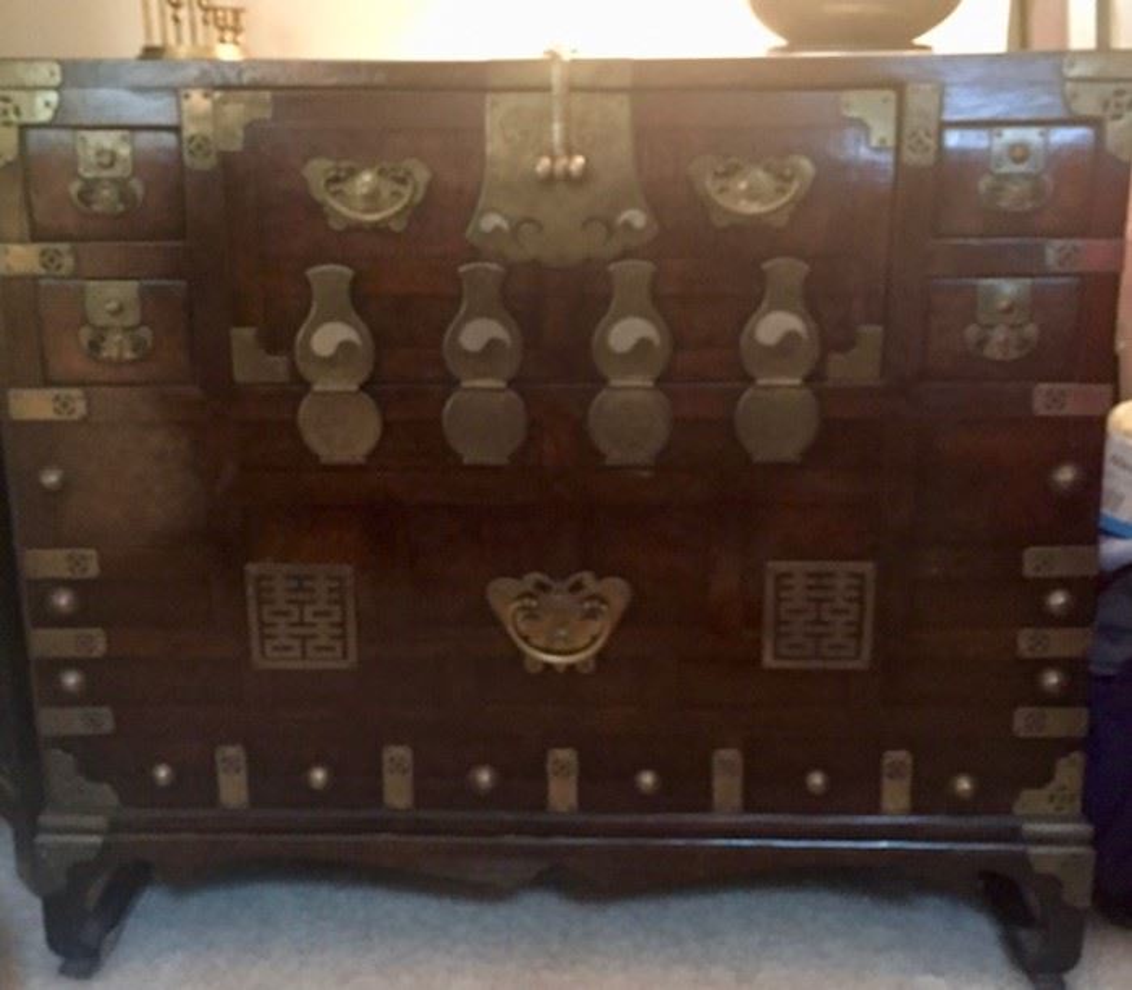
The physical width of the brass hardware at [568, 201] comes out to 0.16 meters.
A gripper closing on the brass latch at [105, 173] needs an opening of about 0.07 meters.
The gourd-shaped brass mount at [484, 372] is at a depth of 1.74 meters.
